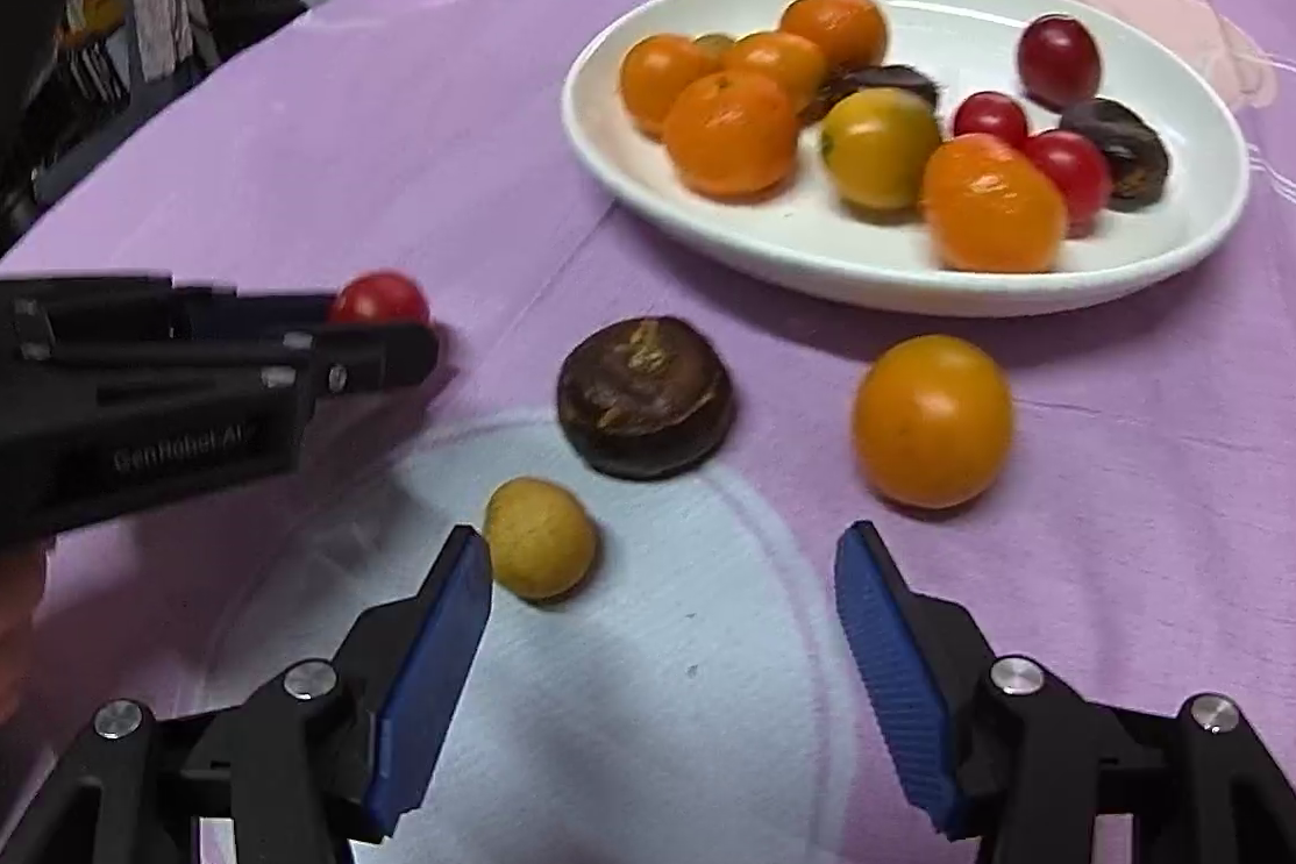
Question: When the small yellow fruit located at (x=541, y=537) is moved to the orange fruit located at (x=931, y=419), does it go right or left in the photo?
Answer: Right

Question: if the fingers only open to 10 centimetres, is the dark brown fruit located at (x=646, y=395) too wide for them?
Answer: Nope

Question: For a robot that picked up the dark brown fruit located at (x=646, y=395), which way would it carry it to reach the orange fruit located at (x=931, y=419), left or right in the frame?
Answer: Right

